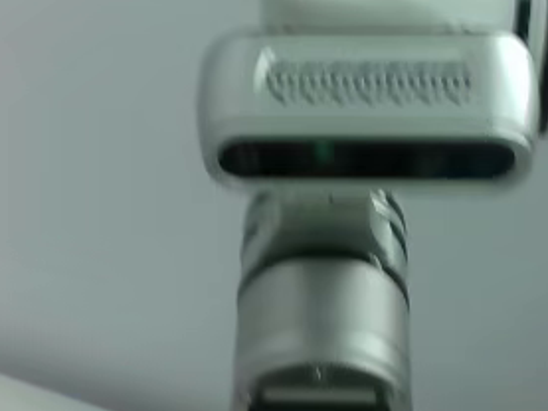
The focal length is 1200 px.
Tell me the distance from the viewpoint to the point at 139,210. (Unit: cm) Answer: approx. 84.1 centimeters
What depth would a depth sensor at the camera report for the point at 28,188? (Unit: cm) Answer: approx. 83.6 centimeters
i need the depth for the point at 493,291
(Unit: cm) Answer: approx. 82.5 centimeters
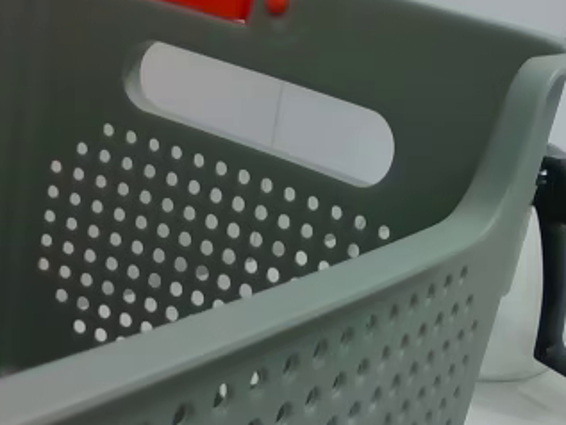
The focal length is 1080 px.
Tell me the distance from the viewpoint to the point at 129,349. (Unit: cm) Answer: approx. 15.7 centimeters
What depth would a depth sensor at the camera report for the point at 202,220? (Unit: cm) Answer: approx. 40.6 centimeters
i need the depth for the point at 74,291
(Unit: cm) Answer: approx. 43.8 centimeters
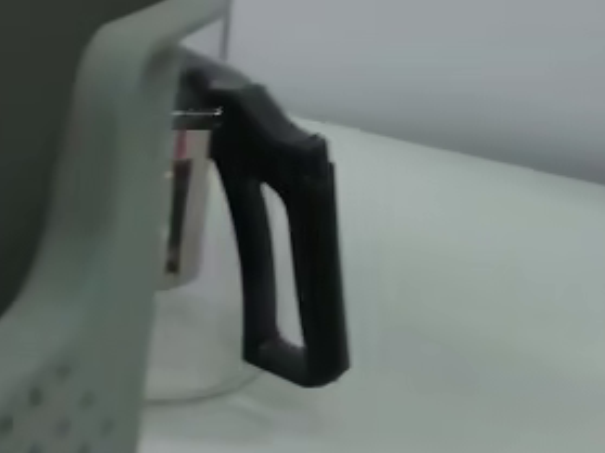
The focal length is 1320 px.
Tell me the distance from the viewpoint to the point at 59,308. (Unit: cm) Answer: approx. 18.6 centimeters
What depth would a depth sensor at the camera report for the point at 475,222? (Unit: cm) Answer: approx. 72.2 centimeters
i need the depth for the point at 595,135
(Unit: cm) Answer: approx. 84.0 centimeters
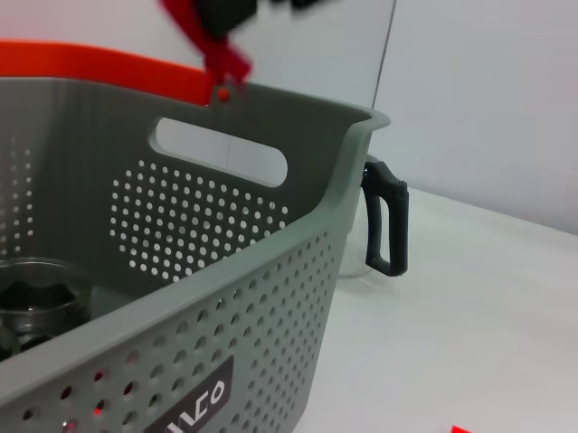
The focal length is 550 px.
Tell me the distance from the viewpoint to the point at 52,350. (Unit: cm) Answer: approx. 12.7 centimeters
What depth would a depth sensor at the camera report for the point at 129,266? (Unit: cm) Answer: approx. 43.2 centimeters
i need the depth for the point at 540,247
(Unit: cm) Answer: approx. 72.8 centimeters
